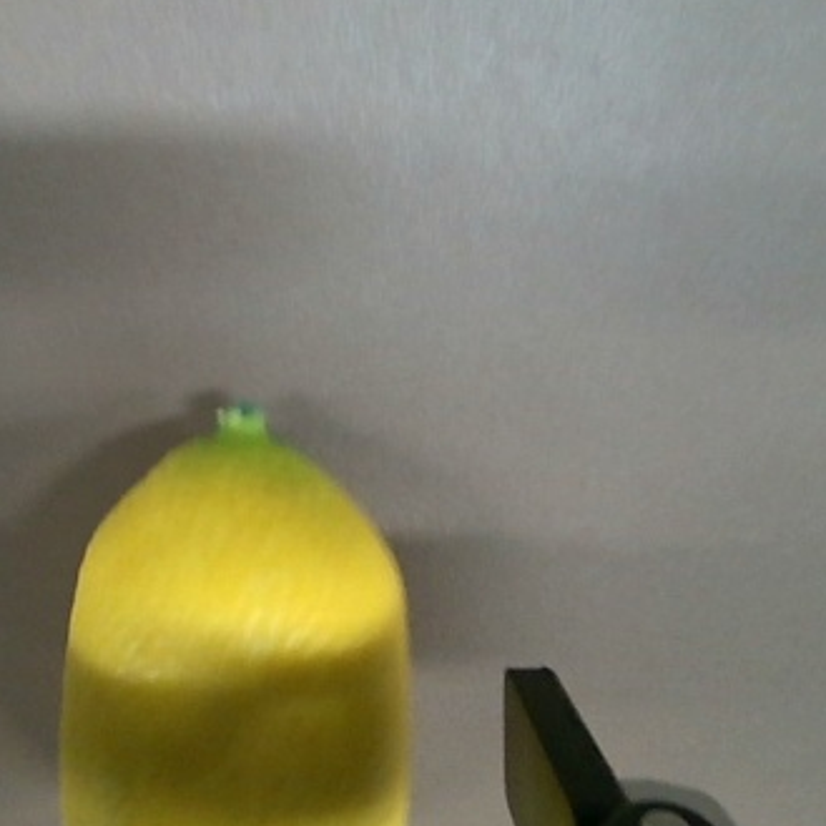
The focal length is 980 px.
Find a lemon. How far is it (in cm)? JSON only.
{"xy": [237, 696], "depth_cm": 14.3}
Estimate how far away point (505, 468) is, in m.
0.197
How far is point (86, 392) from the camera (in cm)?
18.9
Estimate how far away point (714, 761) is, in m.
0.215
